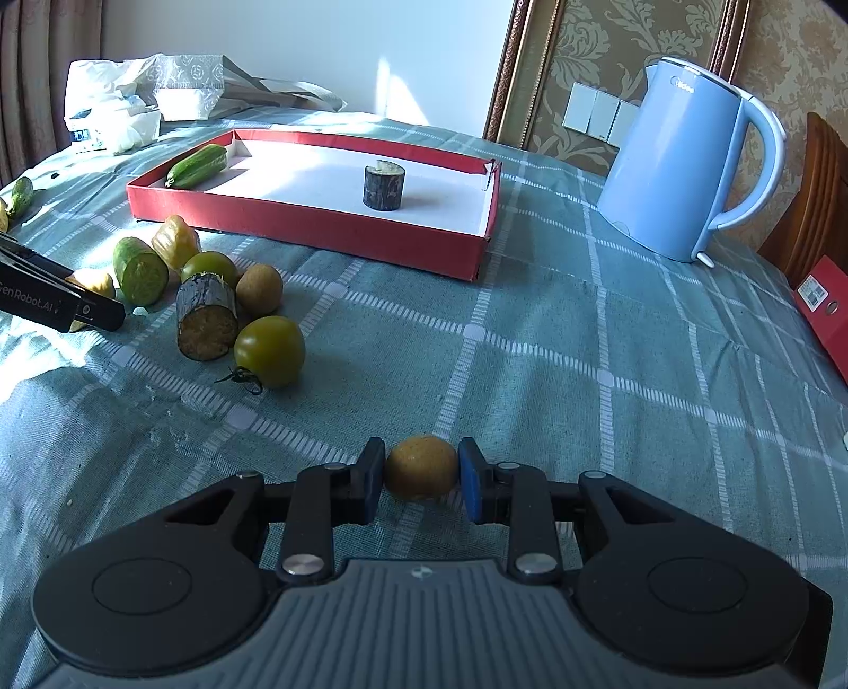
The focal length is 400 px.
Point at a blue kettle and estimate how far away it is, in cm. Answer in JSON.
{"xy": [667, 187], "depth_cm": 35.4}
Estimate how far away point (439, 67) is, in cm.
64.0
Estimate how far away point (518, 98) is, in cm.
57.7
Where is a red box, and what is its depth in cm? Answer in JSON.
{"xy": [301, 168], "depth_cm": 37.5}
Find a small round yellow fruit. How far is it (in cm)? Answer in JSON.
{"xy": [422, 467], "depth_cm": 13.0}
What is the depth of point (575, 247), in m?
0.35
